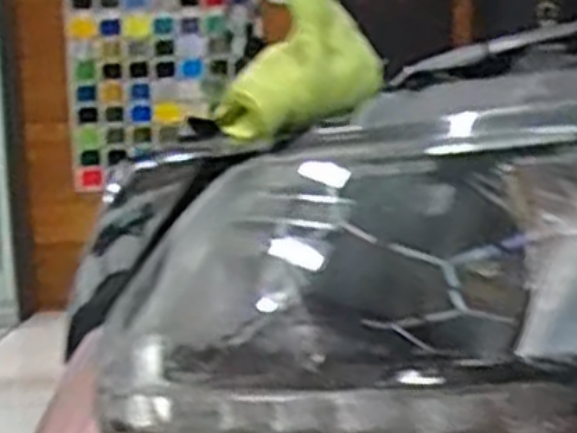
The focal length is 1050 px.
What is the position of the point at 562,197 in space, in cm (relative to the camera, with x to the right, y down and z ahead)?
(13.9, -1.0, 52.5)

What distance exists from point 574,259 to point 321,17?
35.9cm

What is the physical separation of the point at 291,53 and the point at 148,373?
281 mm

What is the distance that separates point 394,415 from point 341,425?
2.8cm

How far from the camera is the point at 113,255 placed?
3.509 ft

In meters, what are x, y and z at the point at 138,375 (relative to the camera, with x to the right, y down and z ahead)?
(-0.096, 0.101, 0.680)

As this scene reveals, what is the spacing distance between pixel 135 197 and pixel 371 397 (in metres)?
0.565

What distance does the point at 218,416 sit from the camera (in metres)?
0.595

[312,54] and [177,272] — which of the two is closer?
[177,272]

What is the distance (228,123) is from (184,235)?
22.0 centimetres

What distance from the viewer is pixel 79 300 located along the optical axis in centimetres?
106.8

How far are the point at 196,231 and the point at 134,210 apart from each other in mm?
382

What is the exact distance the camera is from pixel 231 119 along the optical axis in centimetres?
87.7

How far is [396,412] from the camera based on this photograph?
1.615ft

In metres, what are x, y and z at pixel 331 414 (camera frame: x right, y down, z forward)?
(0.021, 0.095, 0.505)

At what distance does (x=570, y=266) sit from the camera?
0.529m

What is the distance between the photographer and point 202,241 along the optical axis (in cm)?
65.9

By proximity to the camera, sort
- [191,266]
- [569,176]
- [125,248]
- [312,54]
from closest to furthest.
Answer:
1. [569,176]
2. [191,266]
3. [312,54]
4. [125,248]

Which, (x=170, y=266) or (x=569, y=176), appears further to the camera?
(x=170, y=266)

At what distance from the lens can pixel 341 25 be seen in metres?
0.840

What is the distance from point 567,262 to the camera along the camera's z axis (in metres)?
0.529

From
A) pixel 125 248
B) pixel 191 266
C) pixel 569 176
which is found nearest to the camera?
pixel 569 176

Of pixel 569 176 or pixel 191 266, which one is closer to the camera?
pixel 569 176
